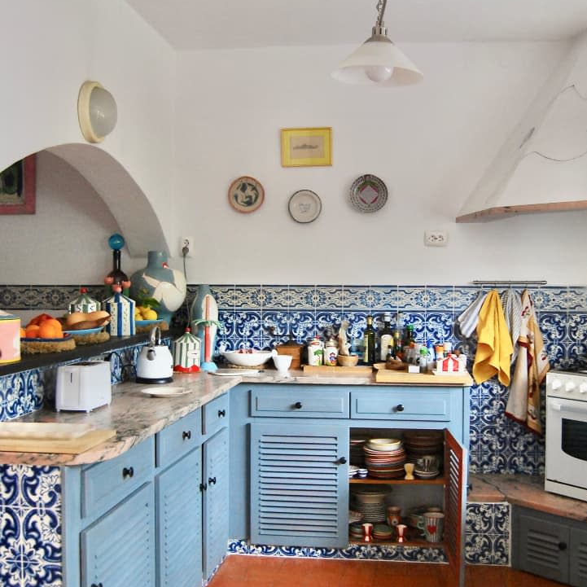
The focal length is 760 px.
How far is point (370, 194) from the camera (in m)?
4.172
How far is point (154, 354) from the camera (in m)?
3.412
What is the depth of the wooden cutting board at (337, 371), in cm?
389.6
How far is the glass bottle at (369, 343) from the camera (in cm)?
409.4
